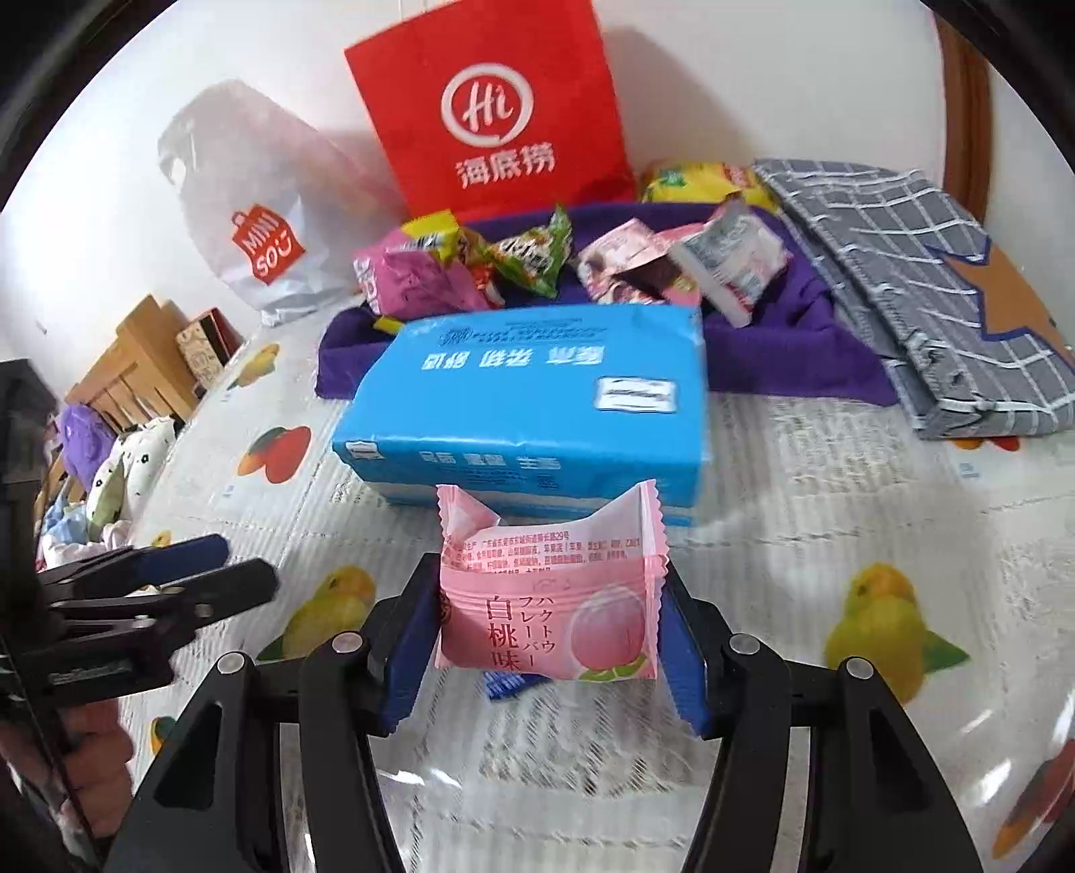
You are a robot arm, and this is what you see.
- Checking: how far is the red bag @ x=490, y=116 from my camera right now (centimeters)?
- Roughly 27.3 centimeters from the viewpoint.
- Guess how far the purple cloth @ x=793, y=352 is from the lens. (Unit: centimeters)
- 17.7 centimeters.
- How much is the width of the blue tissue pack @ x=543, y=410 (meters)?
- Maybe 0.093 meters.
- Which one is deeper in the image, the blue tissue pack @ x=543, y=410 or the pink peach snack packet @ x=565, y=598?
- The blue tissue pack, I'd say.
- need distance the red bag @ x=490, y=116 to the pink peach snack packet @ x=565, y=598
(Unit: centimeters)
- Best guess: 38.5 centimeters.
